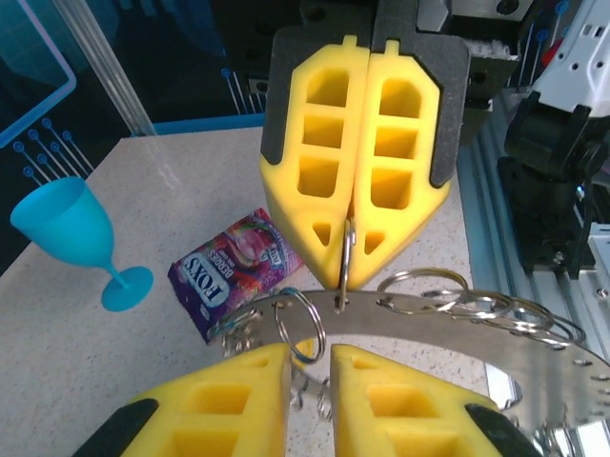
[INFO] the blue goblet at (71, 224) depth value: 0.386 m.
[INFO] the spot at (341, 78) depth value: 0.097 m.
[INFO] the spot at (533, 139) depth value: 0.378 m.
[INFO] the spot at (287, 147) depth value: 0.096 m.
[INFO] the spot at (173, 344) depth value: 0.438 m.
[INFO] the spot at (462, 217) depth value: 0.483 m.
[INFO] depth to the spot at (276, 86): 0.097 m.
